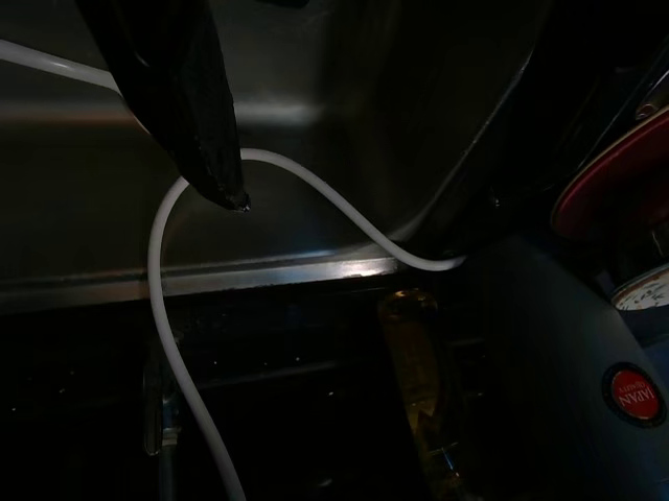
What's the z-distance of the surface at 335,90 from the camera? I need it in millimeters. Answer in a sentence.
It's about 475 millimetres away.
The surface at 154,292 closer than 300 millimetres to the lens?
No
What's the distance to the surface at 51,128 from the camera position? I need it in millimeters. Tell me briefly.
Roughly 434 millimetres.
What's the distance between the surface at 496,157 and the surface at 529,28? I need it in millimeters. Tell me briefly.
90 millimetres or so.
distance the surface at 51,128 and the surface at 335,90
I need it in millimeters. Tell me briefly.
Roughly 309 millimetres.
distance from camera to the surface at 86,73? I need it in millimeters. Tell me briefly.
Looks like 404 millimetres.
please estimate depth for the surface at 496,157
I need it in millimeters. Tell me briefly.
310 millimetres, roughly.
